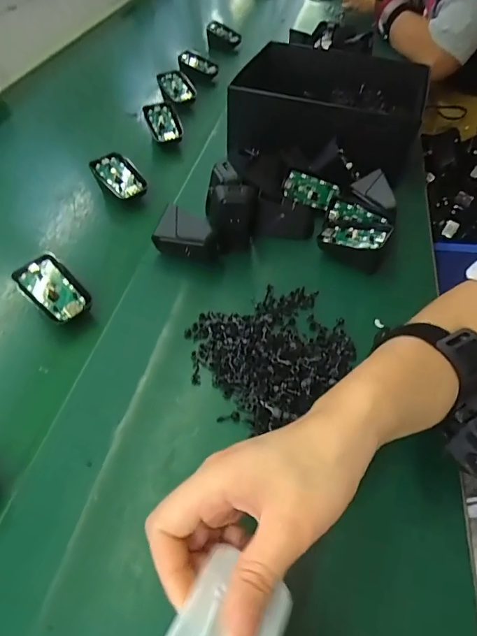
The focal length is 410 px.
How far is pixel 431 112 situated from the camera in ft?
3.02

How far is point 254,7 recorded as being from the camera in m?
1.07

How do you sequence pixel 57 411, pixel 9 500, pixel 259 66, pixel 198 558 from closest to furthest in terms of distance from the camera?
pixel 198 558, pixel 9 500, pixel 57 411, pixel 259 66

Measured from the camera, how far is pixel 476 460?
25.0 centimetres

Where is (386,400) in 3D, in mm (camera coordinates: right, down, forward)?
(81, 45, 227)

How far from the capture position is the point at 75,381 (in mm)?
348

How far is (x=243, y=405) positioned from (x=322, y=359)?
78 mm

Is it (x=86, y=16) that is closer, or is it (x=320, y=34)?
(x=320, y=34)

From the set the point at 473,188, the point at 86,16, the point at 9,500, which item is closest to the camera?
the point at 9,500

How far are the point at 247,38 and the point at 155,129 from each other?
32.39 inches

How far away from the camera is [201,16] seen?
4.134ft

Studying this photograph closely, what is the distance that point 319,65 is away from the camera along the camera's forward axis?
58.8 cm

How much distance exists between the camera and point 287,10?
1.04m

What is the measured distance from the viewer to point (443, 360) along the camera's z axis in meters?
0.26

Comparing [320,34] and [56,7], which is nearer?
[320,34]

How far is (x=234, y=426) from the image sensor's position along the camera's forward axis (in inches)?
12.42

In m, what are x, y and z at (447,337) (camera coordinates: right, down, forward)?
(0.136, 0.012, 0.268)

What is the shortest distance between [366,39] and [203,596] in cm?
87.1

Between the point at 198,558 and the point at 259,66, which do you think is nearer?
the point at 198,558

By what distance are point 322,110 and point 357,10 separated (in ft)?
1.85

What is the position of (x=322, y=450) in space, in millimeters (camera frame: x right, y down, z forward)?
(41, 65, 202)

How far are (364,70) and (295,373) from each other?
0.50m

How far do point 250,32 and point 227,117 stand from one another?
2.789 ft
